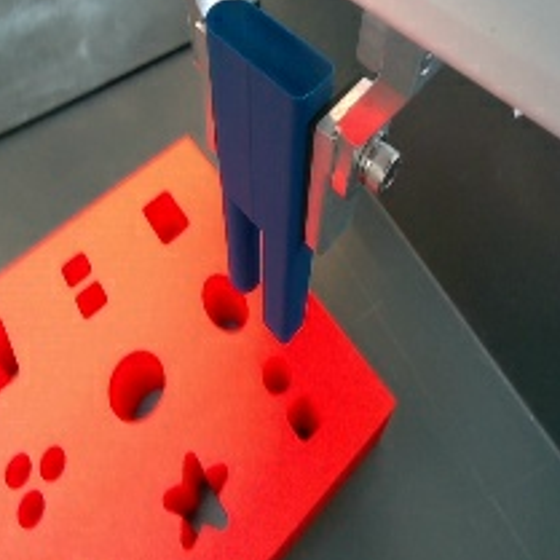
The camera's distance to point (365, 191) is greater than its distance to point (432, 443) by 9.0 cm.
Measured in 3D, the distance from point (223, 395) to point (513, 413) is 20.3 cm.
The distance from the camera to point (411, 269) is 35.1 cm.
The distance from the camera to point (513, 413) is 30.2 cm.
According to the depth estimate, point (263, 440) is 24.5 cm from the camera.
